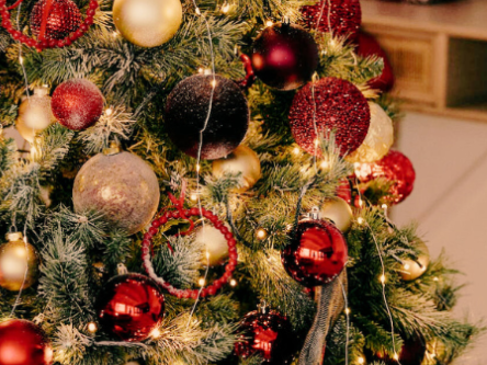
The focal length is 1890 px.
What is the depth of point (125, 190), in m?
1.704
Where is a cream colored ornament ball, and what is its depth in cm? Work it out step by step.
Pixel: (117, 190)
Opposite edges: (78, 173), (157, 206)
Span in the image = sqrt((157 - 78)^2 + (206 - 173)^2) = 86 px
True span ≈ 7.8 cm
Depth = focal length * true span / span in the image = 1890 * 7.8 / 86 = 171.4 cm
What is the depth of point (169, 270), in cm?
175.6
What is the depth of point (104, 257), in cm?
174.3
